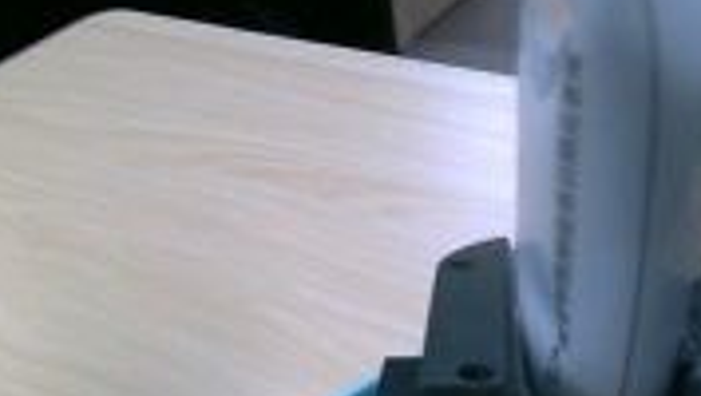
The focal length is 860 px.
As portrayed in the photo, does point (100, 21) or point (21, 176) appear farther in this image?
point (100, 21)

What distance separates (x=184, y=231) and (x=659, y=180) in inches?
13.21

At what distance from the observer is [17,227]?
427 mm

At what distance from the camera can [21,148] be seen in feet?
1.623

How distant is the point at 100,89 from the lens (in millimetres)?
531

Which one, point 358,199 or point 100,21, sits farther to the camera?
point 100,21

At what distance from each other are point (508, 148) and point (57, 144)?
24.7 cm

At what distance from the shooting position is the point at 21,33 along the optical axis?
115.3 centimetres

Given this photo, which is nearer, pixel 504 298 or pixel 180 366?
pixel 504 298

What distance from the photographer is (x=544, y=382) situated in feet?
0.267

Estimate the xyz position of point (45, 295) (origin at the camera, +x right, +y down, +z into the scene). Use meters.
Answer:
(-0.122, 0.041, 0.377)

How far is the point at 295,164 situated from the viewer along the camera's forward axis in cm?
41.1

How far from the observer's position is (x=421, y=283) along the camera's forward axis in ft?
1.051

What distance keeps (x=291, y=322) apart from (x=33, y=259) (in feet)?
0.462

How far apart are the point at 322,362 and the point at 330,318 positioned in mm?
21

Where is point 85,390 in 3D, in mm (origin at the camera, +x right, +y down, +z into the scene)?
(-92, 69, 321)

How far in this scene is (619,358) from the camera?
76 millimetres

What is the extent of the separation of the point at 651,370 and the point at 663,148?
0.023 meters

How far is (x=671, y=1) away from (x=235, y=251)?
315 millimetres

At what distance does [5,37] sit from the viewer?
3.718 feet

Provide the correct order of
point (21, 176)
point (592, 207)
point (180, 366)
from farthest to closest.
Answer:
1. point (21, 176)
2. point (180, 366)
3. point (592, 207)

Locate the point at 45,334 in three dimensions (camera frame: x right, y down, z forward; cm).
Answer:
(-11.6, 5.4, 35.5)

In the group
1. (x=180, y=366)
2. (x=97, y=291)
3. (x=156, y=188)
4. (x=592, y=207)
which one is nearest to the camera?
(x=592, y=207)
